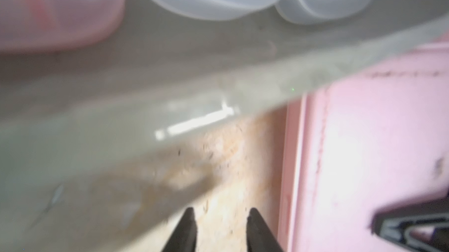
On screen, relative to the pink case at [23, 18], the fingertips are lower.
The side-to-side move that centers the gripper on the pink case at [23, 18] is 6.4 centimetres to the left.
